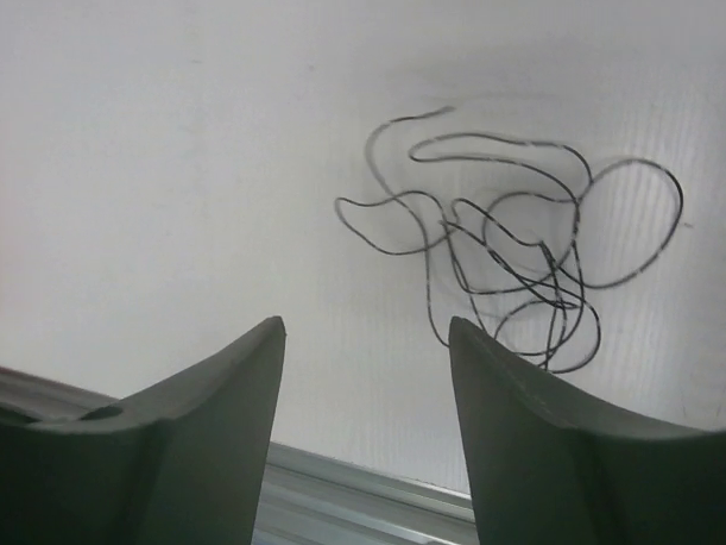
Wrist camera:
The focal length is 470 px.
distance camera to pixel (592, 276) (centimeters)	23.8
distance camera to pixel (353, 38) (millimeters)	260
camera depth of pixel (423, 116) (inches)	10.0
